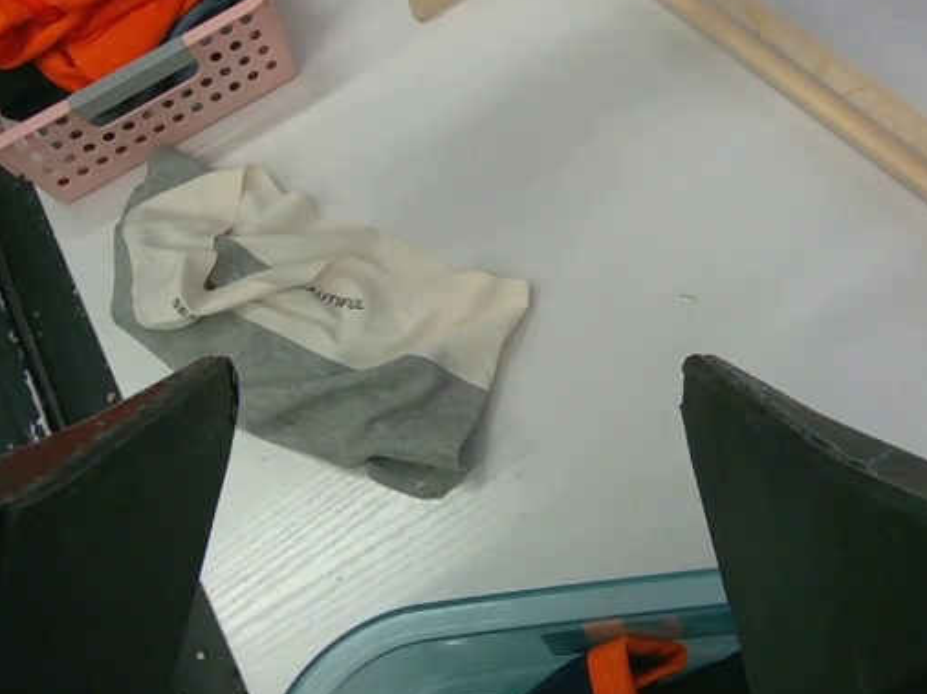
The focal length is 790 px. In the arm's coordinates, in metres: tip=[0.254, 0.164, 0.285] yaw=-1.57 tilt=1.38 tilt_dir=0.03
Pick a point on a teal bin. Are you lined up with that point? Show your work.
Teal bin: pixel (442, 661)
Spot straight below the gripper: (542, 579)
Gap right in the image ≈ -0.040 m
Gap up in the image ≈ -0.040 m
Image right, in the arm's axes = (cos(yaw), sin(yaw)) = (cos(-1.57), sin(-1.57)) = (0.001, -1.000)
Image up, in the arm's axes = (-sin(yaw), cos(yaw)) = (1.000, 0.001)
Move = gap right * image right + gap up * image up = -0.040 * (0.001, -1.000) + (-0.040) * (1.000, 0.001) = (-0.040, 0.040) m
Target = tip + move = (0.254, 0.164) + (-0.040, 0.040) = (0.214, 0.204) m
Distance to move = sqrt((-0.040)^2 + 0.040^2) = 0.057 m
Lined up (within 0.02 m)? 0.057 >= 0.02, so no
